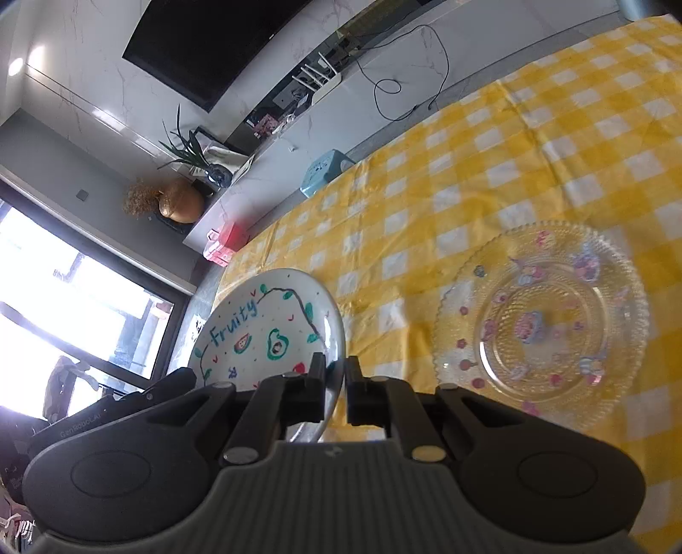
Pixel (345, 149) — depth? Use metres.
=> It's 1.488m away.
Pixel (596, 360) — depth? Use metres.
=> It's 0.133m away.
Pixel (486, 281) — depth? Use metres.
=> It's 0.216m away.
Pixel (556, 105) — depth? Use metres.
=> It's 0.226m away.
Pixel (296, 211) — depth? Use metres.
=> It's 0.545m away.
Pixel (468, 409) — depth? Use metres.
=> It's 0.074m away.
